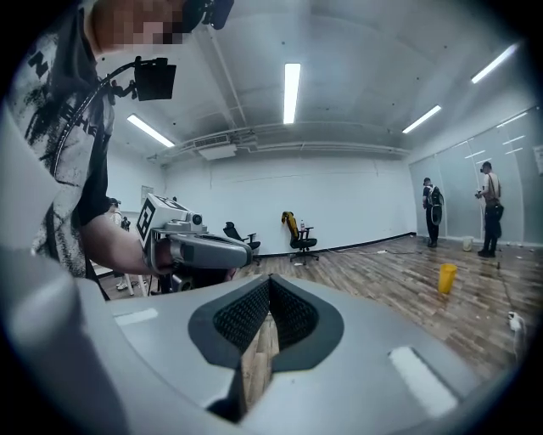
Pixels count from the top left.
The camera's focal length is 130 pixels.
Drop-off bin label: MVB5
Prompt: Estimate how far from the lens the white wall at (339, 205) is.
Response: That's 10.9 feet.

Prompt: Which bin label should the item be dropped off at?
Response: The item should go to the bin labelled MVB5.

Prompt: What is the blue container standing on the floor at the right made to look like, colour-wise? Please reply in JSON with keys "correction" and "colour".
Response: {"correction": "The container on the floor is not blue", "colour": "yellow"}

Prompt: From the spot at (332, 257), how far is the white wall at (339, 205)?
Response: Around 4.8 feet, point to point.

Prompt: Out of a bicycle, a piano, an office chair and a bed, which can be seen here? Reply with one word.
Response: Chair

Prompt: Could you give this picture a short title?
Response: Gripper's view of a workroom

